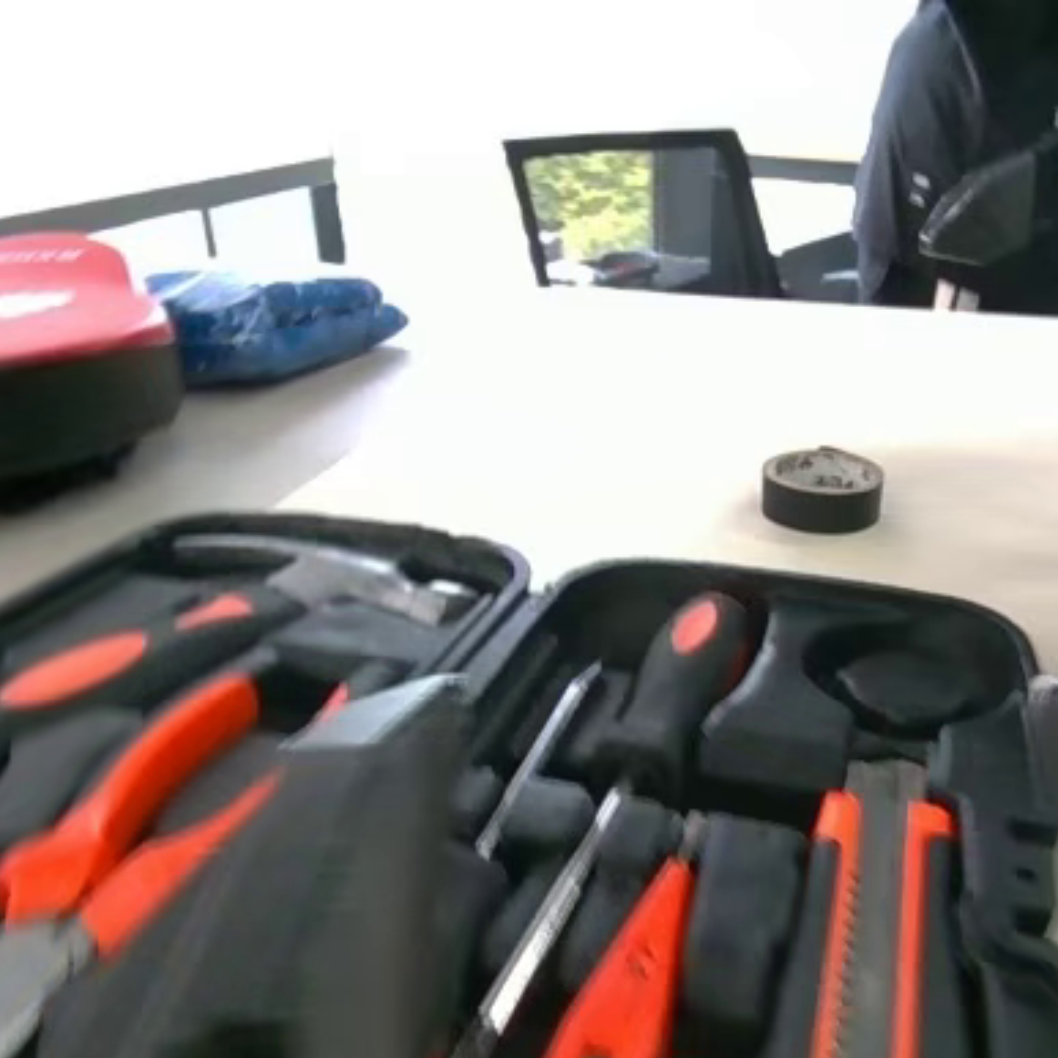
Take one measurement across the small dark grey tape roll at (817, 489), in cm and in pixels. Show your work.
Actual span ~ 4.6 cm
Opposite edges: (764, 489), (881, 489)
Apparent span = 881 - 764 = 117 px
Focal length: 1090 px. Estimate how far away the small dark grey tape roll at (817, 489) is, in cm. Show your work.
Distance from the camera = focal length * actual span / apparent span = 1090 * 4.6 / 117 = 42.9 cm
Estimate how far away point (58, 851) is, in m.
0.211
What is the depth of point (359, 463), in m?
0.492
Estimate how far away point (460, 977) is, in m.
0.196
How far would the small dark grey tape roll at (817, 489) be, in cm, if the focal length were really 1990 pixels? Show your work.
Distance from the camera = focal length * actual span / apparent span = 1990 * 4.6 / 117 = 78.2 cm
